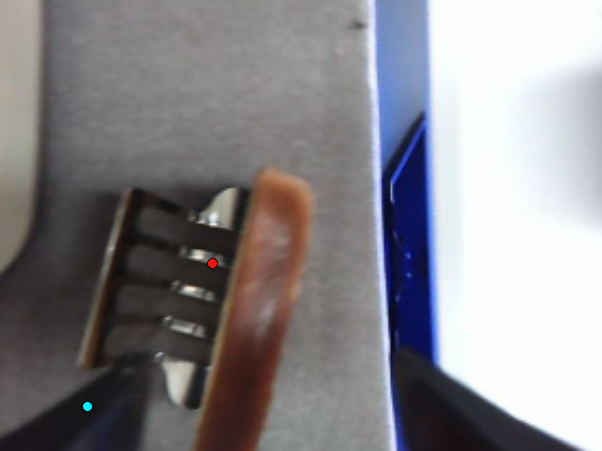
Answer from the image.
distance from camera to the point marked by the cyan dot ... 9.9 cm
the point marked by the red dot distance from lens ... 30.7 cm
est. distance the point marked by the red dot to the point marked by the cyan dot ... 20.9 cm
